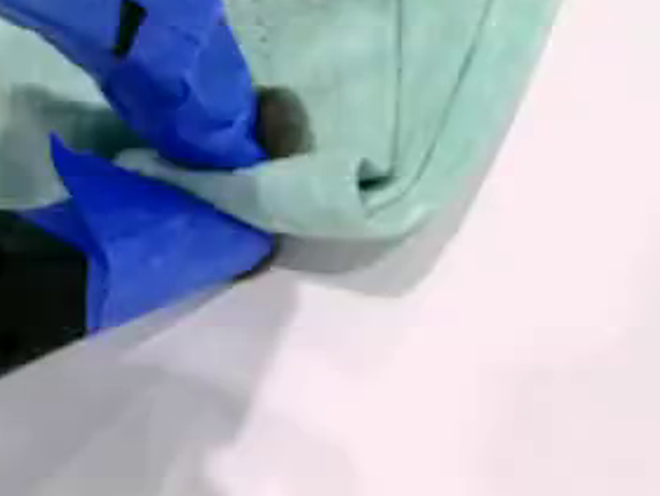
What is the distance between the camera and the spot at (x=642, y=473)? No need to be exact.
12 cm
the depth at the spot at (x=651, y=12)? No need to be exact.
14 cm
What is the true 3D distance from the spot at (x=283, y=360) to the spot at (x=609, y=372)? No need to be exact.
5 cm
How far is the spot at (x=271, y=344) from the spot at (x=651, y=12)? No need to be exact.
7 cm
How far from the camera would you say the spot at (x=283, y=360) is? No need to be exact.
15 cm
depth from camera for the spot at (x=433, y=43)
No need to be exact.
12 cm
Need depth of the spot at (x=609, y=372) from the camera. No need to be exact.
13 cm
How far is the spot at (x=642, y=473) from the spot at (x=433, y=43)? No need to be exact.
6 cm
